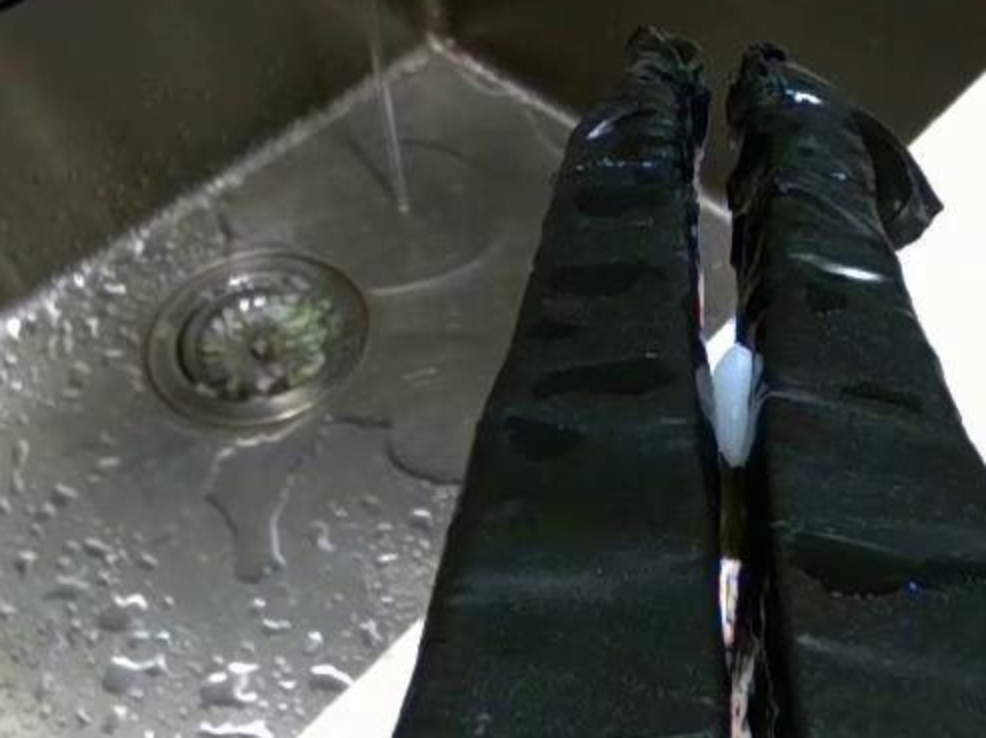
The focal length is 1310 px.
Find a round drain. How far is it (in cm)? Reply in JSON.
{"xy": [259, 331], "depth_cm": 68.9}
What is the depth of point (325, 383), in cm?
66.7
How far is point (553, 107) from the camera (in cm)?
80.4
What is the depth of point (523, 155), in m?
0.78
